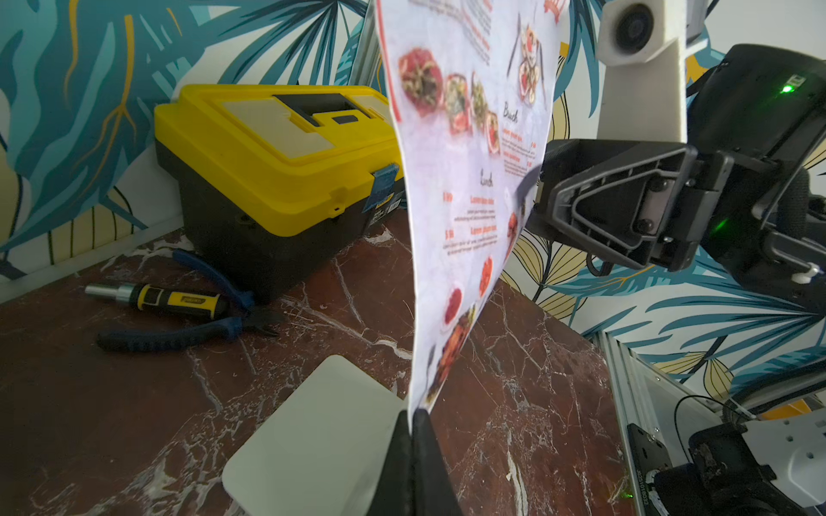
From the camera's view, which way, right or left, would the gripper need to slide to meet the screwdriver at pixel [144, 296]?
left

To reach the menu at pixel [471, 54] starting at the screwdriver at pixel [144, 296], which would be the wrong way to move in the image, right or left?
left

Would a camera move just long enough to touch the screwdriver at pixel [144, 296] be too short to touch the menu at pixel [471, 54]?
no

If a photographer sorted just the menu at pixel [471, 54] and the screwdriver at pixel [144, 296] into near and far layers, would the screwdriver at pixel [144, 296] go in the foreground or the background?
the background

Which way should the toolbox at pixel [282, 160] slide to get farther from the centre of the photo, left or right?
left

From the camera's own point of view, is the toolbox at pixel [282, 160] toward its left or right?
left

